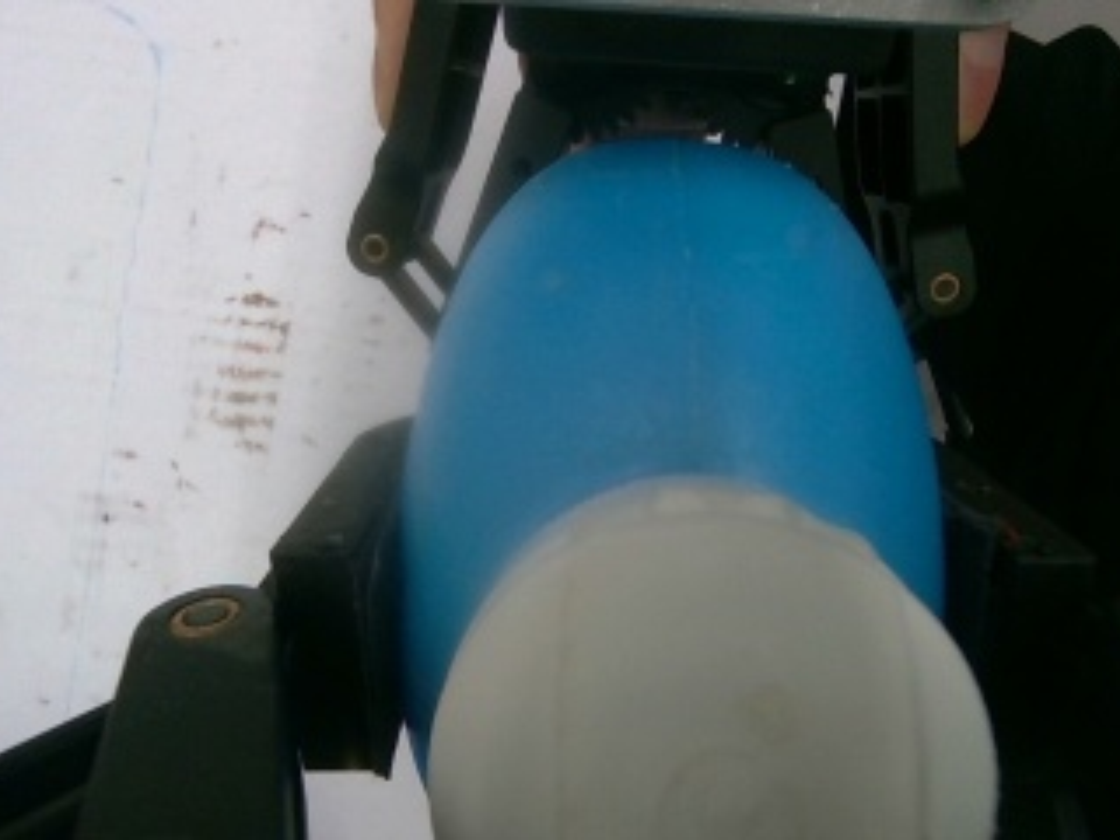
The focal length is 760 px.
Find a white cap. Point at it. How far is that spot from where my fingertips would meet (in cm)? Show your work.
Where the fingertips would meet: pixel (629, 471), depth ≈ 11.4 cm
White cap: pixel (708, 687), depth ≈ 5.4 cm
Ahead = object depth − fingertip depth = 5.4 − 11.4 = -6.0 cm
Right of the fingertips ≈ 0.1 cm
Down from the fingertips ≈ 1.2 cm
Distance = √(ahead² + right² + down²) = √((-6.0)² + 0.1² + 1.2²) = 6.1 cm
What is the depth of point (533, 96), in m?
0.122
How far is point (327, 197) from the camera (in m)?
0.342
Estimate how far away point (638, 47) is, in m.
0.115
